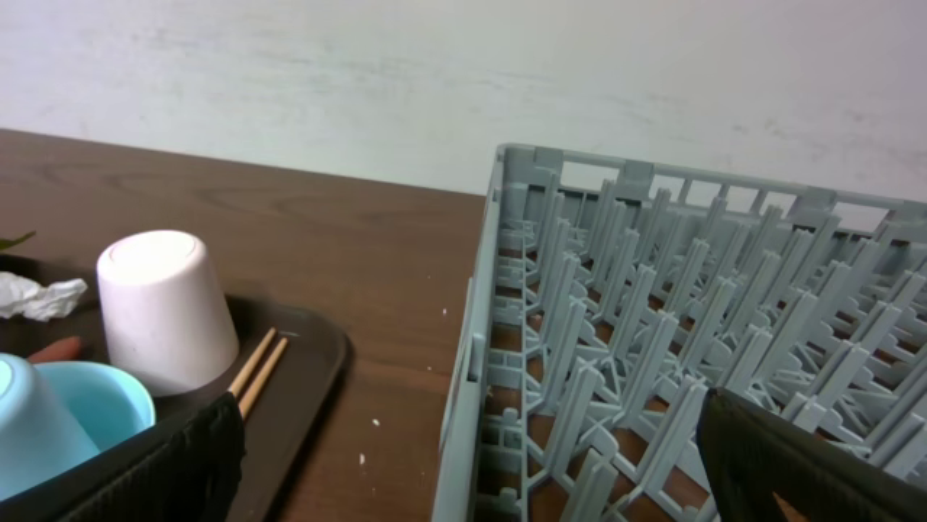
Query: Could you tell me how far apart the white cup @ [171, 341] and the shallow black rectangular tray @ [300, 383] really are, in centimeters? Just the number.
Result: 8.1
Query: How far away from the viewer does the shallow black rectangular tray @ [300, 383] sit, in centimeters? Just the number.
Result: 31.1
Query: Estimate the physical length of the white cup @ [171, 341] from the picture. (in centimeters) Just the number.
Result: 10.1
